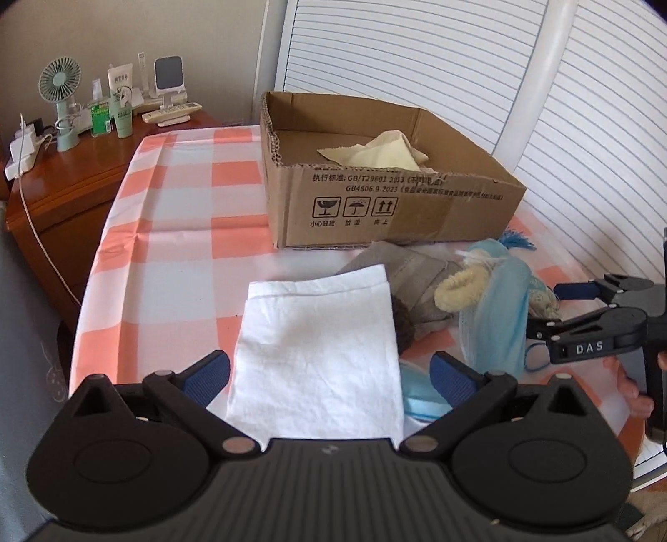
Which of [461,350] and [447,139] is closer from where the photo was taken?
[461,350]

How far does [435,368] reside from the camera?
125mm

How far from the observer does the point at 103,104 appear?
44.5 centimetres

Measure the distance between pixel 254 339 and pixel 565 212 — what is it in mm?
541

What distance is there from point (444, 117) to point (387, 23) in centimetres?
27.5

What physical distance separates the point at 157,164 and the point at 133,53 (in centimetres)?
60.5

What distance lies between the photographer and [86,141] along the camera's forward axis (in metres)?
0.46

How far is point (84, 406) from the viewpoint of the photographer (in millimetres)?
63

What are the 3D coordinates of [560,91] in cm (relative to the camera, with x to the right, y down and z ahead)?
(38.0, -31.0, 33.3)

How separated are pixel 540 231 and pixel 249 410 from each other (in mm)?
430

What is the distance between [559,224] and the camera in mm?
440

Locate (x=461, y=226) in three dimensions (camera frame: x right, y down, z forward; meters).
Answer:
(0.130, -0.053, 0.284)

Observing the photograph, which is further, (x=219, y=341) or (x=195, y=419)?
(x=219, y=341)

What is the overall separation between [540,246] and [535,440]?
0.38 meters

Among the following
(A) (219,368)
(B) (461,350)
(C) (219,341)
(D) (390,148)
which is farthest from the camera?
(D) (390,148)

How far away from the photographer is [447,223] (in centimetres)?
27.7

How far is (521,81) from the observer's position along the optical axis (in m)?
0.38

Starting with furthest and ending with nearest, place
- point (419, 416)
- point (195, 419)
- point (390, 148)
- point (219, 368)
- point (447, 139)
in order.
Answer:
1. point (447, 139)
2. point (390, 148)
3. point (419, 416)
4. point (219, 368)
5. point (195, 419)

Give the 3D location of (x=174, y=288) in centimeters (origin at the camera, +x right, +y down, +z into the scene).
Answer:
(-11.4, 0.6, 21.0)

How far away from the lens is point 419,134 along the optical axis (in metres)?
0.45

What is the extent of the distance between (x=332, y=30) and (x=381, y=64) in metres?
0.20

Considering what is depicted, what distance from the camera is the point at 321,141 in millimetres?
400
